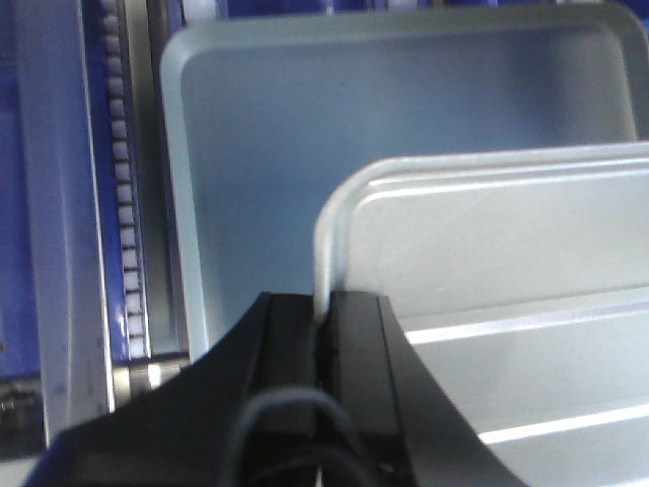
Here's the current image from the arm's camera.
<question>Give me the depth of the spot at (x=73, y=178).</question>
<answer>28.8 centimetres</answer>
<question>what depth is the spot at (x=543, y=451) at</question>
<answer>17.4 centimetres</answer>
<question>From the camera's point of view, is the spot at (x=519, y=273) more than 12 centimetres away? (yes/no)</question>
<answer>yes</answer>
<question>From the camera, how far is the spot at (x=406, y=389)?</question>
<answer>8.1 centimetres</answer>
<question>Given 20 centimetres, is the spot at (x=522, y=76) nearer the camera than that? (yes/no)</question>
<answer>no</answer>
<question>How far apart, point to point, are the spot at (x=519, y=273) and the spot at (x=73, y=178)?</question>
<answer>24.2 centimetres</answer>
